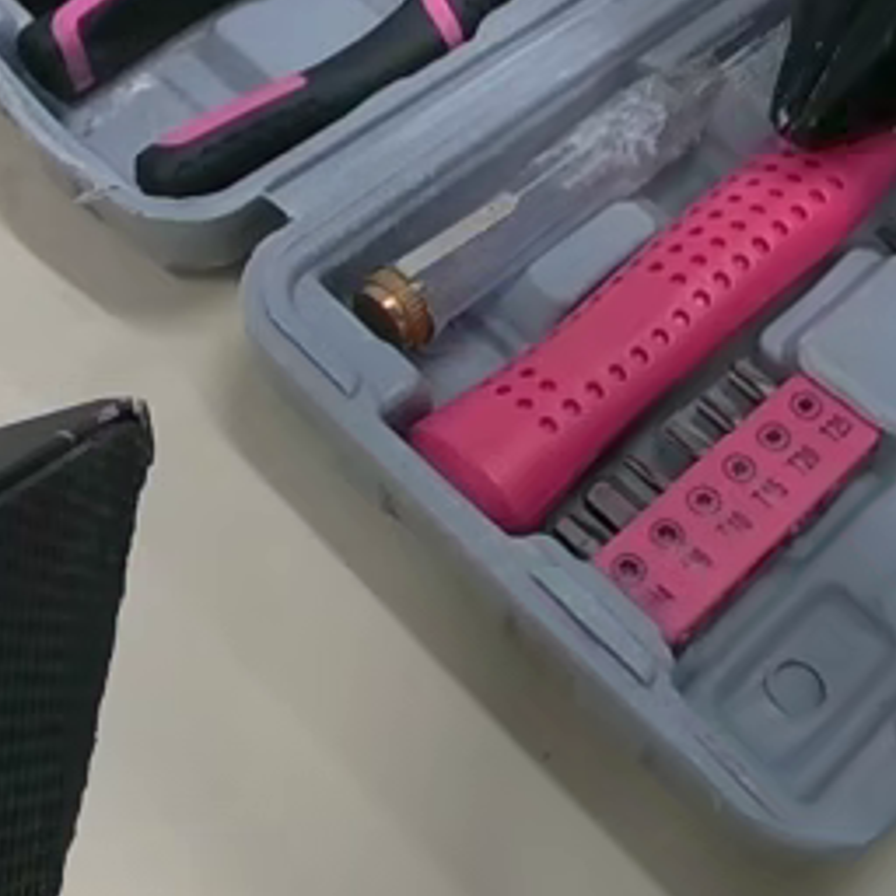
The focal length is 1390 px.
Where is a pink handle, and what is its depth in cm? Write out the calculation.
Position in the image: (698, 292)
Edges: (634, 256), (719, 349)
Apparent size = √((719 - 634)² + (349 - 256)²) = 126 px
Physical size ≈ 1.9 cm
Depth = focal length × physical size / apparent size = 1390 × 1.9 / 126 = 21.0 cm
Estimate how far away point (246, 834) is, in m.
0.177
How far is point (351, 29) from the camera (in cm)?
25.0
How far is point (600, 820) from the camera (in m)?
0.179
